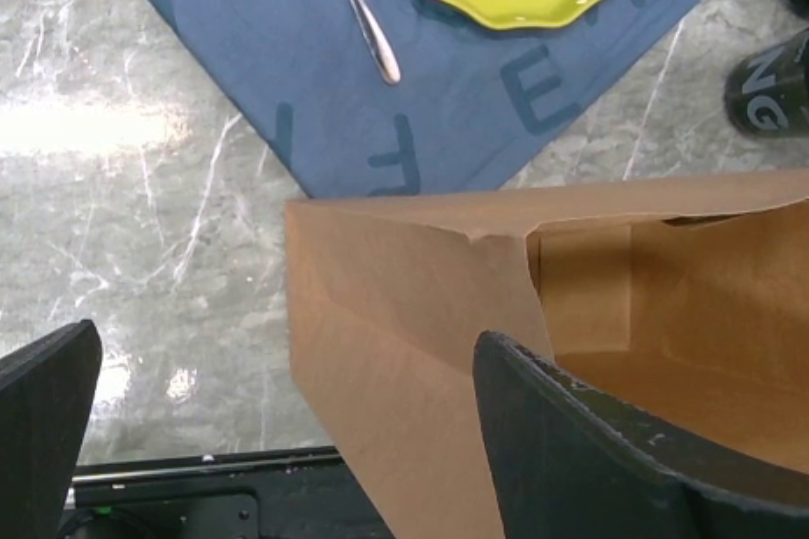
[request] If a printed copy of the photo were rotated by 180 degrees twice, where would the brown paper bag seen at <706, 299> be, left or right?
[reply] Right.
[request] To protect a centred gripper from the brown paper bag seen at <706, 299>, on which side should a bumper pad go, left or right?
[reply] Right.
